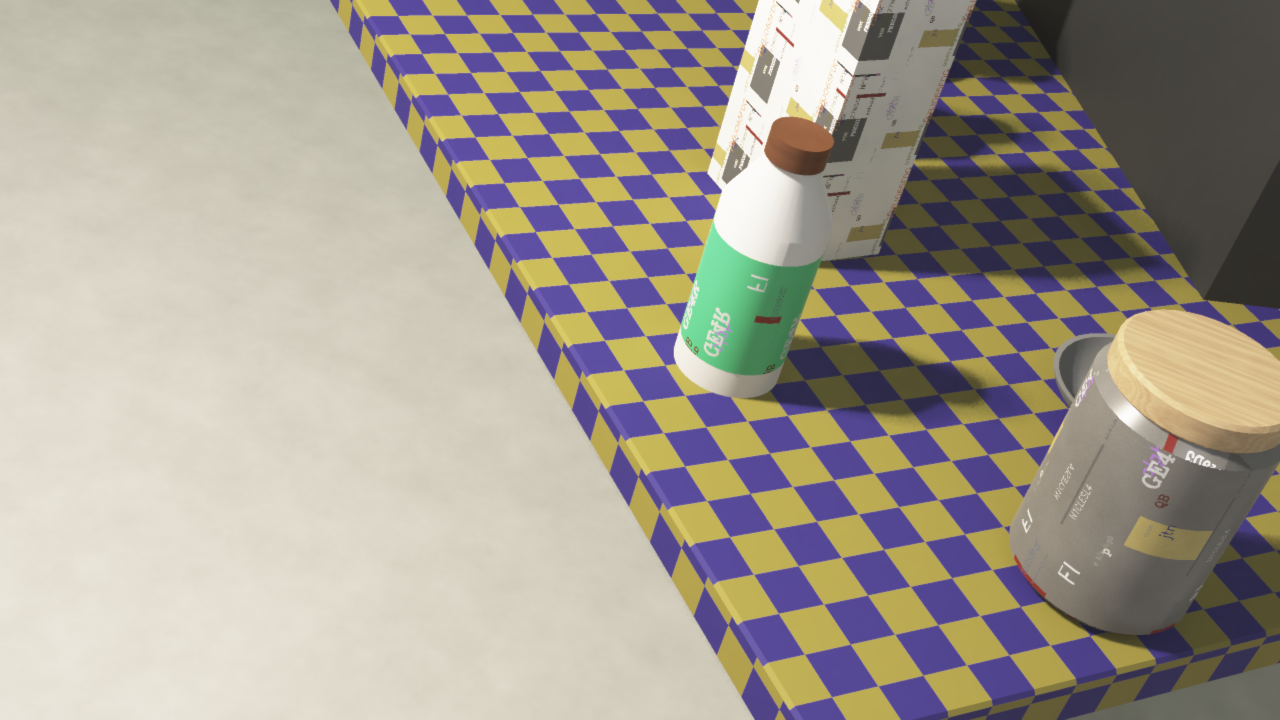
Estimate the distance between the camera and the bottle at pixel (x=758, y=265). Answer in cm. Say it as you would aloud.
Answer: seventy-eight centimetres
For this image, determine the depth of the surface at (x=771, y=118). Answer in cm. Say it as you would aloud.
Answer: ninety-three centimetres
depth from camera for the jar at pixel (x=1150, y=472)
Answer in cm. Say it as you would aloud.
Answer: seventy centimetres
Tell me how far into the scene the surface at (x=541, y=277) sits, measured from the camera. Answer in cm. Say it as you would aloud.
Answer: eighty-seven centimetres
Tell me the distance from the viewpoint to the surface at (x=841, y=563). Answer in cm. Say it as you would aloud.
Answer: seventy-five centimetres
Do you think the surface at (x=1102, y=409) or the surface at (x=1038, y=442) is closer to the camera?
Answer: the surface at (x=1102, y=409)
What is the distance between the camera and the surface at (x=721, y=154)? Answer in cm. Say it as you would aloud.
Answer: ninety-eight centimetres
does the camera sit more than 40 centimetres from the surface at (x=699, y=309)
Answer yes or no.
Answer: yes
